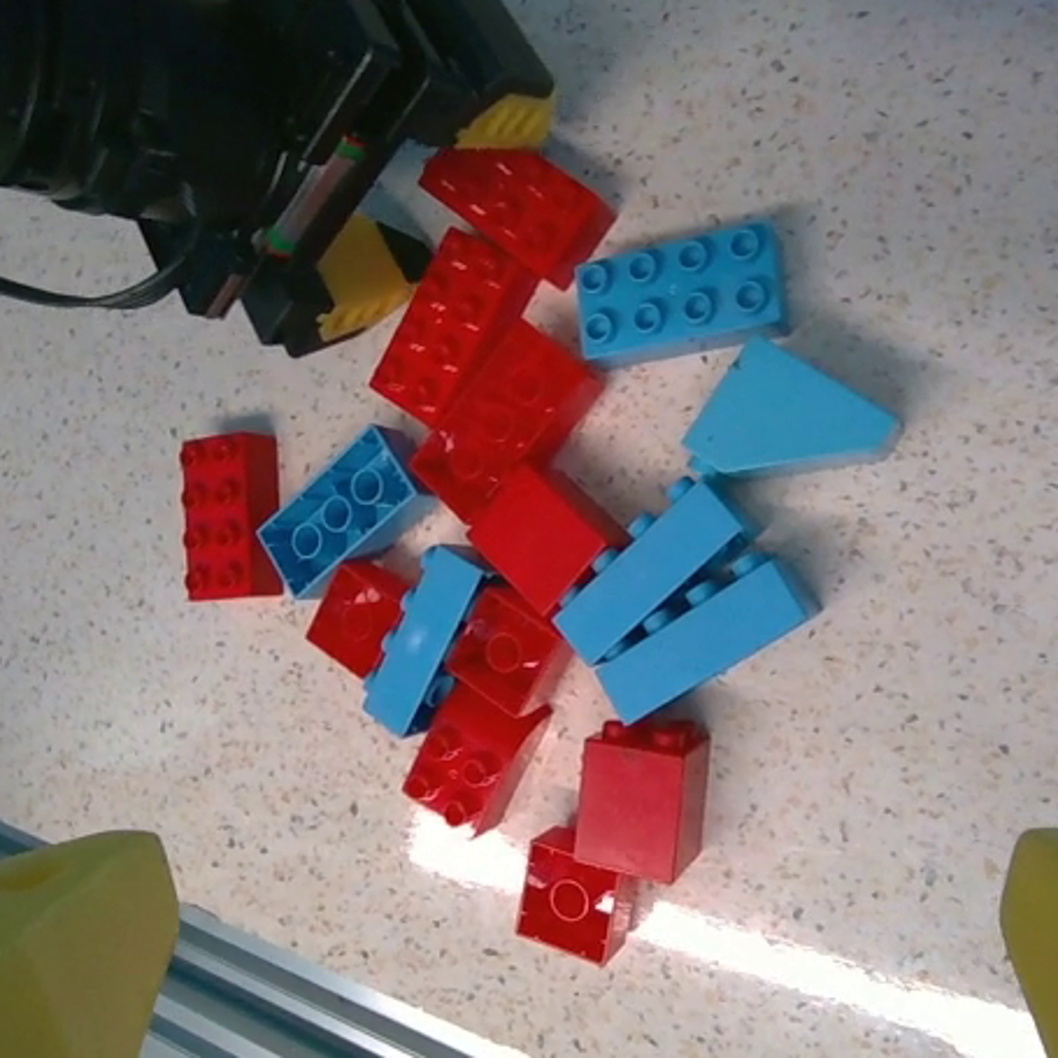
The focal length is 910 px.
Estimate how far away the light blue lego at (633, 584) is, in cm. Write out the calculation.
True span: about 6.4 cm
Edge pixels: (570, 641), (728, 500)
Apparent span = sqrt((728 - 570)^2 + (641 - 500)^2) = 212 px
Depth = focal length * true span / apparent span = 910 * 6.4 / 212 = 27.5 cm
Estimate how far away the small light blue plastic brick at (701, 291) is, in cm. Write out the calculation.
True span: about 6.3 cm
Edge pixels: (579, 318), (779, 274)
Apparent span = sqrt((779 - 579)^2 + (318 - 274)^2) = 205 px
Depth = focal length * true span / apparent span = 910 * 6.3 / 205 = 28.0 cm
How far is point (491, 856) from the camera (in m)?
0.321
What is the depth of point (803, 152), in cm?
28.7
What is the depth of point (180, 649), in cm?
37.9
